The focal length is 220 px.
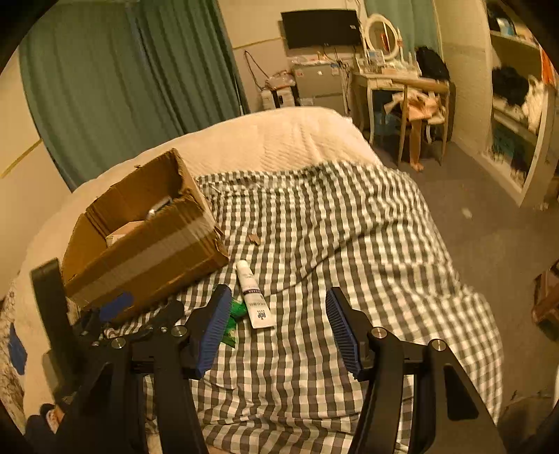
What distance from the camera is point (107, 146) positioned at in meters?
1.256

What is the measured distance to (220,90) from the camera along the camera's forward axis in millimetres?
2052

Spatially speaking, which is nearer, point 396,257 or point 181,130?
point 396,257

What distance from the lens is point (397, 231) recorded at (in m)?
0.316

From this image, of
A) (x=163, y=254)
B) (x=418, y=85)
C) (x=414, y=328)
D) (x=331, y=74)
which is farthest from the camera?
(x=331, y=74)

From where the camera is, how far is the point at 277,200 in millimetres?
449

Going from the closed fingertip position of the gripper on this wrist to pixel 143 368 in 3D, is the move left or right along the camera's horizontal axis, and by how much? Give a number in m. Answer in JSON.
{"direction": "left", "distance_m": 0.053}

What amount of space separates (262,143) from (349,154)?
0.247 meters

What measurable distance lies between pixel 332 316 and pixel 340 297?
13 mm

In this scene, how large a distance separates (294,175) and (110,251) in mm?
403

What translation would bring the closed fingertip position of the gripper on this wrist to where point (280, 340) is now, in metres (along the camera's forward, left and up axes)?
(0.139, -0.001, -0.109)

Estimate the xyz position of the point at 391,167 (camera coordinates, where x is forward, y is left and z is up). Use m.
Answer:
(1.592, -0.955, 0.564)

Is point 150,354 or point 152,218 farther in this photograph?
point 152,218

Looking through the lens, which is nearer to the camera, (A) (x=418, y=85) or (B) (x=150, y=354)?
(B) (x=150, y=354)

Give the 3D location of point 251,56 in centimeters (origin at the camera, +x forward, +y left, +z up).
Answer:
(170.9, 29.0, 190.4)

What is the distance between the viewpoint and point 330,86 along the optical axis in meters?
1.620

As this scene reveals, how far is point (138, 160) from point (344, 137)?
0.808 metres

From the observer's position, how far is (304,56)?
5.478 ft

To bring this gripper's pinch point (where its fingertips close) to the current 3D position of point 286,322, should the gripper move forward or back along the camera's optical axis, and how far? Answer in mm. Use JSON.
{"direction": "forward", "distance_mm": 156}

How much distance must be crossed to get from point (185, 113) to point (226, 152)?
234.5 cm

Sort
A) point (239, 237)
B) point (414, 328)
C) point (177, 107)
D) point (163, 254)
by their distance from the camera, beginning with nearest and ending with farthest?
1. point (414, 328)
2. point (163, 254)
3. point (239, 237)
4. point (177, 107)

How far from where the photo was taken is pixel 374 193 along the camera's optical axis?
0.370m

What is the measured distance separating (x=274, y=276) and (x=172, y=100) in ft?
9.177

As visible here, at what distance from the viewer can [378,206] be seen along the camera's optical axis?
1.152 feet

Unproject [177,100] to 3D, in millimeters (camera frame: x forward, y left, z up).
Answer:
(2073, 1254, 1646)

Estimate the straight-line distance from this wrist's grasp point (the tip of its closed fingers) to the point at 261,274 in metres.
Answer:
0.226

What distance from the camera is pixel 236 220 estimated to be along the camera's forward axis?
44.3 cm
